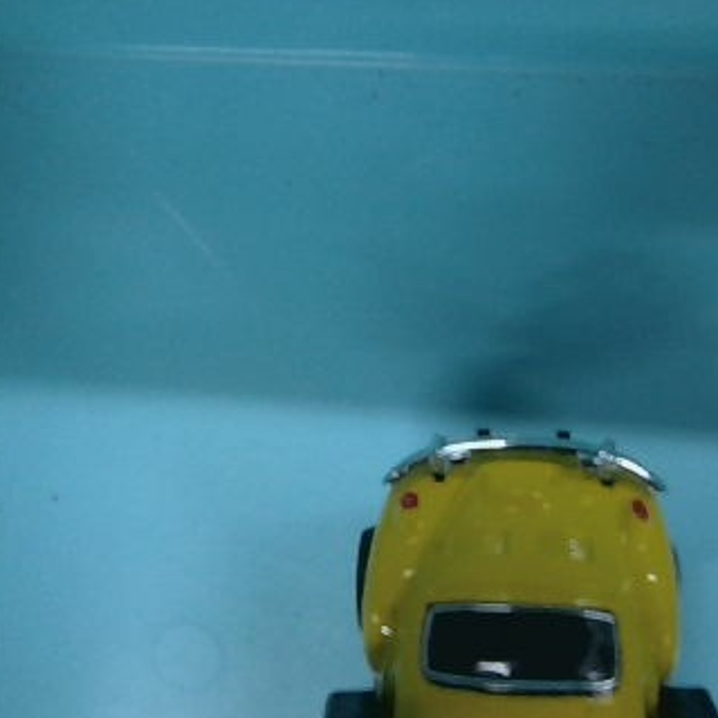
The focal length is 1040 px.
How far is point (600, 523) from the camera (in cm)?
14.7
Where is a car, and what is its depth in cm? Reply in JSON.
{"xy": [521, 667], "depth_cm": 13.6}
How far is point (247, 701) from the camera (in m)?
0.199
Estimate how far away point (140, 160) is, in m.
0.188
